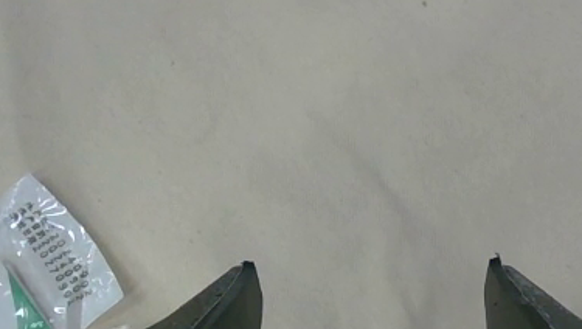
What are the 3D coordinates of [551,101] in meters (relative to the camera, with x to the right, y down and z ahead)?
(0.108, -0.026, 0.267)

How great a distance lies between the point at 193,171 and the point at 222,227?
0.081 ft

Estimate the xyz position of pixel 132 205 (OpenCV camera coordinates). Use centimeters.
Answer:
(-5.9, 1.6, 26.3)

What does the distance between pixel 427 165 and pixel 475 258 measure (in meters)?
0.041

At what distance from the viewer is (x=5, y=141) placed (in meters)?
0.270

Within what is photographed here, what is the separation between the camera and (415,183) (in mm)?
261

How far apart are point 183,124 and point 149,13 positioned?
4.9 centimetres

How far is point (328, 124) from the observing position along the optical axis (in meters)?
0.268

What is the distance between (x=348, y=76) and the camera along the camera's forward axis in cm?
27.2

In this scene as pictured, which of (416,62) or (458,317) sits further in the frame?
(416,62)

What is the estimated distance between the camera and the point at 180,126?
10.60 inches

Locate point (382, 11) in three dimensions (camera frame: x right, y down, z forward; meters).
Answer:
(0.039, -0.063, 0.279)

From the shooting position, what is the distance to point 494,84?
27.0 centimetres

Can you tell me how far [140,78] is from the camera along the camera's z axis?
275 mm

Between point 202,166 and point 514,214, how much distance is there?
0.405 feet

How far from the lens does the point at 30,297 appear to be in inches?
9.94

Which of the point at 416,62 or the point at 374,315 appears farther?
the point at 416,62

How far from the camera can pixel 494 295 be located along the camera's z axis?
0.136m

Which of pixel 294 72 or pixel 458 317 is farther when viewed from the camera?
pixel 294 72

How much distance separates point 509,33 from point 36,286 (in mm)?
209

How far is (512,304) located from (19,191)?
0.669 feet
